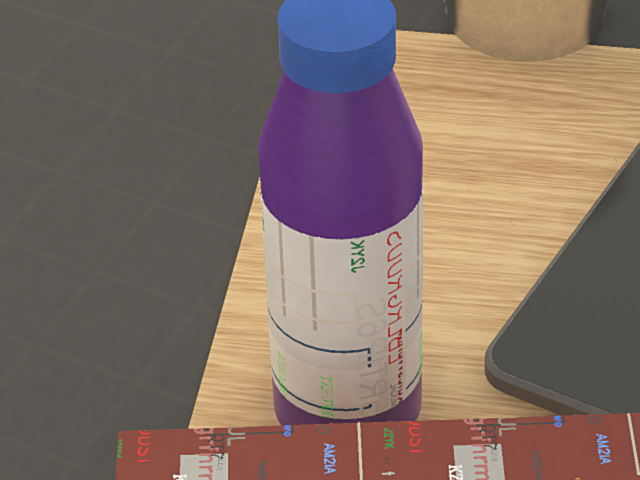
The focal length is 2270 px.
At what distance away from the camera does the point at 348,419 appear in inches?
25.36

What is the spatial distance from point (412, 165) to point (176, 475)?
0.333ft

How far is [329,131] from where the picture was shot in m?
0.581

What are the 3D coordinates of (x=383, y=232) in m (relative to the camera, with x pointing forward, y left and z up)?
(0.600, -0.017, 0.002)

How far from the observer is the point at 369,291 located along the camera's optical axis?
61.2cm

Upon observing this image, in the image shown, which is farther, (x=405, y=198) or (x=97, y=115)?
(x=97, y=115)

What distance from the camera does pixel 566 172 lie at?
2.441ft

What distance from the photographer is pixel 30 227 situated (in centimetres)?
73.3

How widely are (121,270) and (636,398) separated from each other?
0.556 feet

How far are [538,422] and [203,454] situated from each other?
89 millimetres

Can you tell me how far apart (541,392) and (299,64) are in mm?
143

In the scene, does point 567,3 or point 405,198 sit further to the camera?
point 567,3

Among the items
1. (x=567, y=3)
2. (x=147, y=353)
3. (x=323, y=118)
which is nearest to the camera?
(x=323, y=118)

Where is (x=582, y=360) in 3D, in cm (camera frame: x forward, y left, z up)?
(66.8, -7.7, -3.5)

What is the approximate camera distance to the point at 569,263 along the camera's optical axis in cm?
69.9

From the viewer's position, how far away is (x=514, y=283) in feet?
2.315

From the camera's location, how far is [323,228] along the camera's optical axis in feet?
1.957

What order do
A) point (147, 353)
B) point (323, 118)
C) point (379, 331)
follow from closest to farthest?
point (323, 118), point (379, 331), point (147, 353)

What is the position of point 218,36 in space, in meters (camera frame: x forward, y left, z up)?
(0.807, 0.036, 0.072)

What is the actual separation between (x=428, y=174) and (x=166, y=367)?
118 mm

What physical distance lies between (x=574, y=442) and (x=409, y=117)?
0.095 m

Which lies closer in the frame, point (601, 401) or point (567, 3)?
point (601, 401)

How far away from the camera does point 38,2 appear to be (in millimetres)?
825
